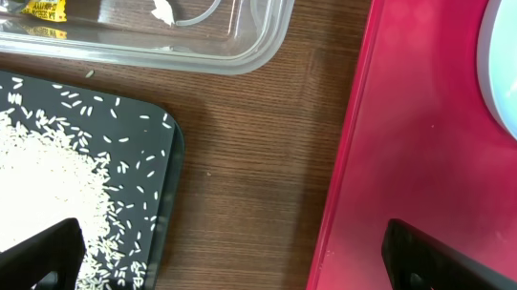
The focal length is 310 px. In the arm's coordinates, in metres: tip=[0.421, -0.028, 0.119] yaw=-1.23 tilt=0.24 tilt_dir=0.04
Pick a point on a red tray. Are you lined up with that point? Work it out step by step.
Red tray: at (436, 171)
Where the gripper would land: (221, 131)
Error right in the picture ≈ 0.168 m
Error up in the picture ≈ -0.034 m
Picture right, in the arm's axes = (cos(yaw), sin(yaw)) = (cos(-1.23), sin(-1.23)) = (0.334, -0.942)
Picture up, in the arm's axes = (-sin(yaw), cos(yaw)) = (0.942, 0.334)
Move = error right · picture right + error up · picture up = 0.168 · (0.334, -0.942) + (-0.034) · (0.942, 0.334) = (0.024, -0.170) m
Goal = tip + move = (0.421, -0.028) + (0.024, -0.170) = (0.445, -0.198) m
Distance to move = √(0.024² + (-0.170)²) = 0.172 m
Lined up (within 0.02 m)? 0.172 ≥ 0.02, so no
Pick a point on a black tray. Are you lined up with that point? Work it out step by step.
Black tray: at (153, 134)
Where the gripper would land: (221, 131)
Error right in the picture ≈ -0.047 m
Error up in the picture ≈ -0.001 m
Picture right, in the arm's axes = (cos(yaw), sin(yaw)) = (cos(-1.23), sin(-1.23)) = (0.334, -0.942)
Picture up, in the arm's axes = (-sin(yaw), cos(yaw)) = (0.942, 0.334)
Move = error right · picture right + error up · picture up = -0.047 · (0.334, -0.942) + (-0.001) · (0.942, 0.334) = (-0.017, 0.044) m
Goal = tip + move = (0.421, -0.028) + (-0.017, 0.044) = (0.404, 0.016) m
Distance to move = √((-0.017)² + 0.044²) = 0.047 m
Lined up (within 0.02 m)? 0.047 ≥ 0.02, so no
